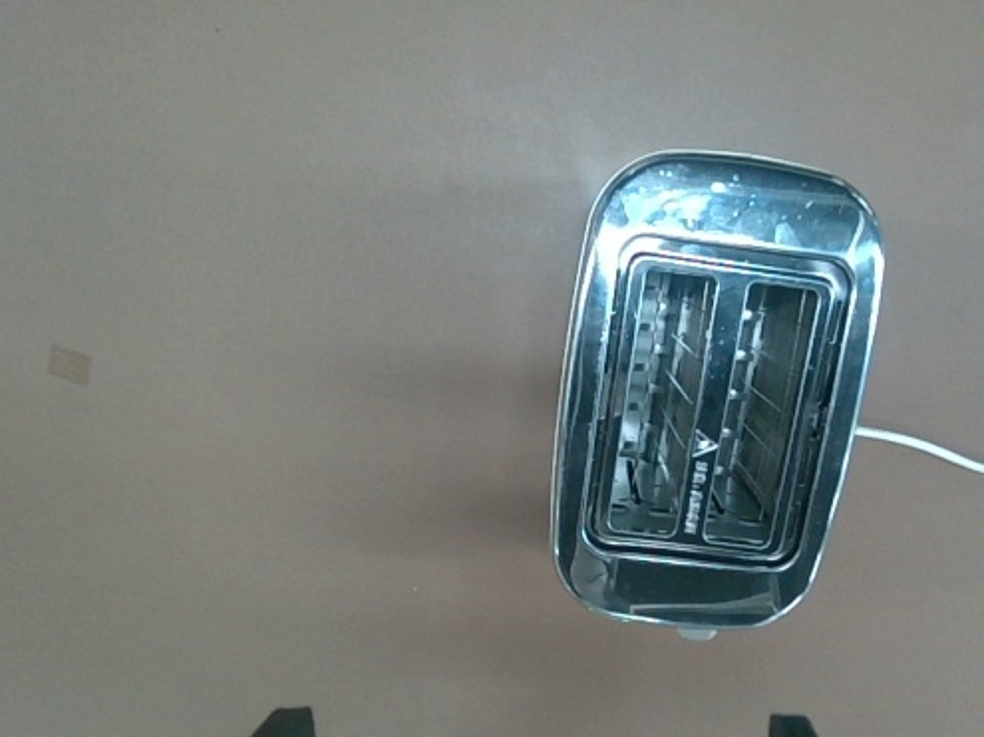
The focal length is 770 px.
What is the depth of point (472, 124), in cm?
52.8
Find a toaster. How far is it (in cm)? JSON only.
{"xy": [718, 440], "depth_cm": 40.4}
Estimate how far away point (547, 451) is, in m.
0.587
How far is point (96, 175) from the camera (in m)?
0.531
